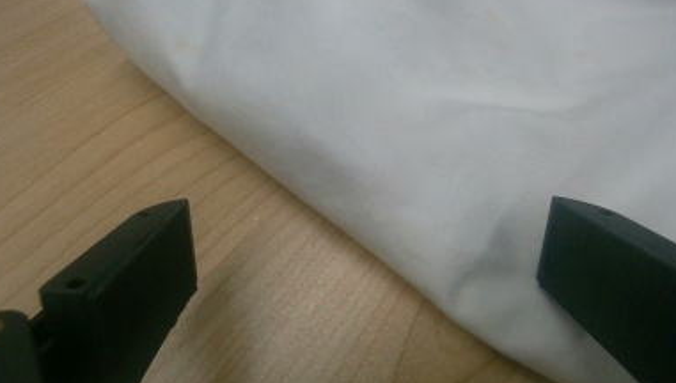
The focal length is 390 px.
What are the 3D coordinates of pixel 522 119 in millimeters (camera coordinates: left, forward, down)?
(-48, 101, -19)

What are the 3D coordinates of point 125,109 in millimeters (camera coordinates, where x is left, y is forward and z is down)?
(79, 139, -31)

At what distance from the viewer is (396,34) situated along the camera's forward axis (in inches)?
4.74

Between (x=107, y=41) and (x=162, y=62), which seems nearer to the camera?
(x=162, y=62)

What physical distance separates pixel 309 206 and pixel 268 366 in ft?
0.151

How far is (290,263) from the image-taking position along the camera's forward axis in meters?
0.109

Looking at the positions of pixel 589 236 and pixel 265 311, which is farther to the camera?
pixel 265 311

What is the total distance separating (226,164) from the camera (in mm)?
126

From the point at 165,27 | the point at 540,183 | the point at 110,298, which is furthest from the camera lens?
the point at 165,27

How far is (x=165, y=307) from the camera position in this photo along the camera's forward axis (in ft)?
0.250

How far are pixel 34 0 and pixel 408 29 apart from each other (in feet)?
0.578

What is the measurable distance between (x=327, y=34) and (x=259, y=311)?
88 mm

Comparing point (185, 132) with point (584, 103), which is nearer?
point (584, 103)

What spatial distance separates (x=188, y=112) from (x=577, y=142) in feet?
0.401

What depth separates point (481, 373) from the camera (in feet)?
0.311

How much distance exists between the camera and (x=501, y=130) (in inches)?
3.89

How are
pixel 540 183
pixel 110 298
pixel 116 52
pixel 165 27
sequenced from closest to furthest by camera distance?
pixel 110 298 < pixel 540 183 < pixel 165 27 < pixel 116 52

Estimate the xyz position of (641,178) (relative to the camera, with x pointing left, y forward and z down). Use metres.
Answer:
(-0.074, 0.096, -0.003)

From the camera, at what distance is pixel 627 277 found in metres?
0.067

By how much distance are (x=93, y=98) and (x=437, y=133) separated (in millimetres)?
128

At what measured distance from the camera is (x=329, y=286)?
10.6cm

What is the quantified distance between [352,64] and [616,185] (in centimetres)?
7.6

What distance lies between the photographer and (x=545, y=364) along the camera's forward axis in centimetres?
8.1
